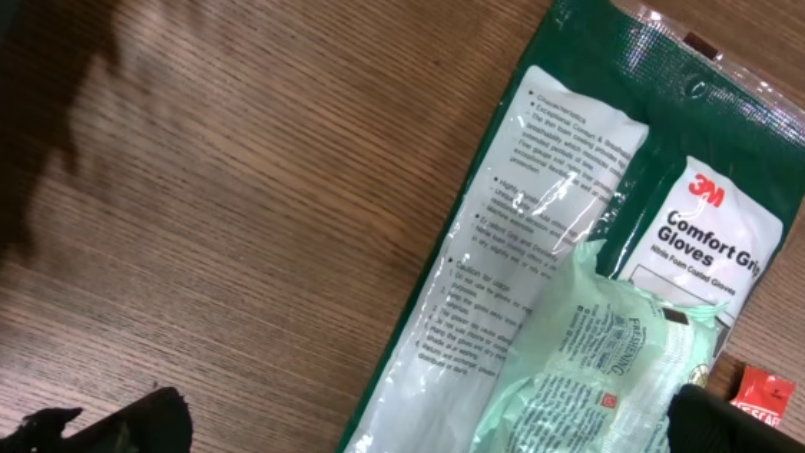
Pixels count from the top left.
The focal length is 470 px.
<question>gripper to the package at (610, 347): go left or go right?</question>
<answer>Right, no doubt.</answer>
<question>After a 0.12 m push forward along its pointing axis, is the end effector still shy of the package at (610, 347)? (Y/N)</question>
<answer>N</answer>
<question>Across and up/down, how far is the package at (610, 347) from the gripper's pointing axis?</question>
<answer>Go 0.058 m to the right and 0.023 m down.</answer>
